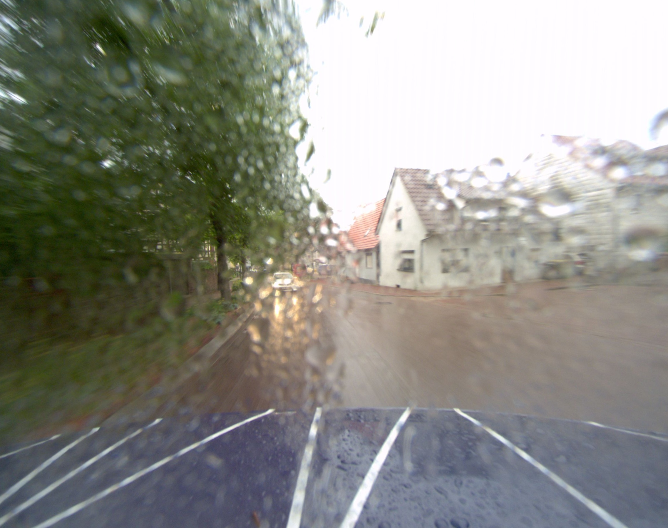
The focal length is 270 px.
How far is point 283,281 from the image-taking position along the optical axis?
18.0m

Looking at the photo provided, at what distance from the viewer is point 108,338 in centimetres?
665

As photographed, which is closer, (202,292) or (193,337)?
(193,337)

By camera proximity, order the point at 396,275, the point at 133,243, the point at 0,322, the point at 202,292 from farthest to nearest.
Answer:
1. the point at 202,292
2. the point at 396,275
3. the point at 133,243
4. the point at 0,322

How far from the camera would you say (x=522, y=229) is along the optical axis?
1312cm

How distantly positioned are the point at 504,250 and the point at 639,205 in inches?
422

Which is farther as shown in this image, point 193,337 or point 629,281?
point 629,281

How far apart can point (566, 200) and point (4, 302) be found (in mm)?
27489

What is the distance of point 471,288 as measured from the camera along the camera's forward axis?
14675mm

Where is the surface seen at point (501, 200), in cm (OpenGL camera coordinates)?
(858, 324, -1440)

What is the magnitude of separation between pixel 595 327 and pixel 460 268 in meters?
8.57

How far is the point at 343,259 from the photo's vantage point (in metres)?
28.0

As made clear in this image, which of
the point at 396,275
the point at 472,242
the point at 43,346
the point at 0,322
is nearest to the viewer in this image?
the point at 0,322

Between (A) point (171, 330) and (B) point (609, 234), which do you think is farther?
(B) point (609, 234)

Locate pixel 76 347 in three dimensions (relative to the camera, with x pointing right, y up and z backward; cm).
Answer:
(-605, -195, -587)

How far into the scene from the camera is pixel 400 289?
54.1 feet

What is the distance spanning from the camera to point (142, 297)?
32.0 feet

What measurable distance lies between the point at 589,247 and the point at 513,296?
10829 millimetres

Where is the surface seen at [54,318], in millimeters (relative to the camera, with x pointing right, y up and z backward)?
(-6974, -1358, -6235)

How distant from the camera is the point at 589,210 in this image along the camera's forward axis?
18.5 m

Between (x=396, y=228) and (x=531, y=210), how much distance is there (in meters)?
7.50

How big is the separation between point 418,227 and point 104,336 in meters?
13.7

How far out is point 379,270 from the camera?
65.3 feet
